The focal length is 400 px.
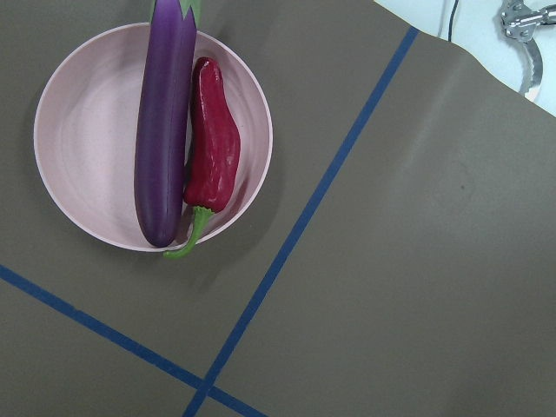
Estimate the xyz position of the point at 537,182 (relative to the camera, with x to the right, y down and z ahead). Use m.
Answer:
(0.258, -0.028, 0.401)

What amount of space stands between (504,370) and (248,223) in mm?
284

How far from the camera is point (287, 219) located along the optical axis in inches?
14.83

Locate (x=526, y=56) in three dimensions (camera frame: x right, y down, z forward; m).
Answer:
(0.315, -0.194, 0.508)

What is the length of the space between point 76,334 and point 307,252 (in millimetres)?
218

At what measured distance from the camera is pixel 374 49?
0.395 m

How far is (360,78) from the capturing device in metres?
0.392

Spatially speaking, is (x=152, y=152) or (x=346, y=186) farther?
(x=346, y=186)

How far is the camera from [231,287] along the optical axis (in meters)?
0.369

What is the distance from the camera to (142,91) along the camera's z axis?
326 millimetres

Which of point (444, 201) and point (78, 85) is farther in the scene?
point (444, 201)

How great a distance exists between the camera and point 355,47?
0.393 meters

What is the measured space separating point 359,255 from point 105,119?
26.4cm

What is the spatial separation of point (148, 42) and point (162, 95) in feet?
0.224

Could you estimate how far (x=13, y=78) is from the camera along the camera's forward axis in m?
0.364

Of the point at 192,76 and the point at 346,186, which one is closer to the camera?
the point at 192,76

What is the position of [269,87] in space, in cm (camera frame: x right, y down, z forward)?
(-0.8, -11.7, 38.3)

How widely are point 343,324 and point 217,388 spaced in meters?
0.128

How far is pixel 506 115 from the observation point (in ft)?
1.320

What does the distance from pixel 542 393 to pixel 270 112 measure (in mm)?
378

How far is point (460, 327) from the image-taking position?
0.385 m
